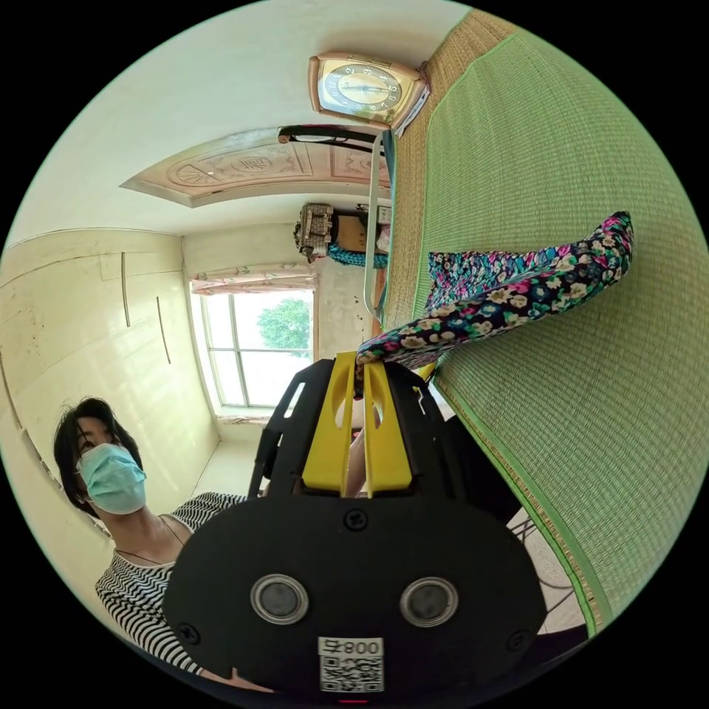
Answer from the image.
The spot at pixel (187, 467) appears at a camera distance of 2.54 m.
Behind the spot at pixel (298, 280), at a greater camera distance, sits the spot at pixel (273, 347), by 0.63 m.
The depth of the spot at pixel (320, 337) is 3.08 m.
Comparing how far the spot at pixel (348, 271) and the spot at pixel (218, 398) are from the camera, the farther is the spot at pixel (218, 398).
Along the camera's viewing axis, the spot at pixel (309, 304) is 2.89 m out.
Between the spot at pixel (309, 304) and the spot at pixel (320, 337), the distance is 0.52 m.
